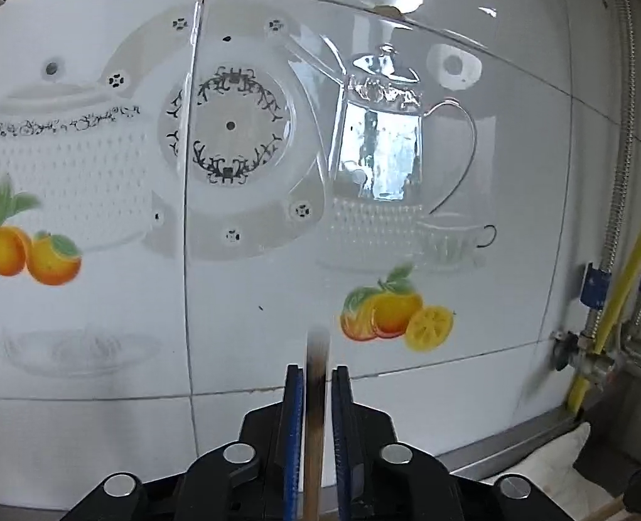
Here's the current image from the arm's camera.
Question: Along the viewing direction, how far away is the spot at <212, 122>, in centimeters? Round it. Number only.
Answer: 20

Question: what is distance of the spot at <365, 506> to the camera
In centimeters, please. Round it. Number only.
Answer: 6

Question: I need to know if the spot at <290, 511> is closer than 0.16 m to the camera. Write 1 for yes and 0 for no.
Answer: 1

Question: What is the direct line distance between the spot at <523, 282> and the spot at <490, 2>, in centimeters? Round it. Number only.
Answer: 25

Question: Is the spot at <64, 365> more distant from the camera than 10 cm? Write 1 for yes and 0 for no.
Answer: 1

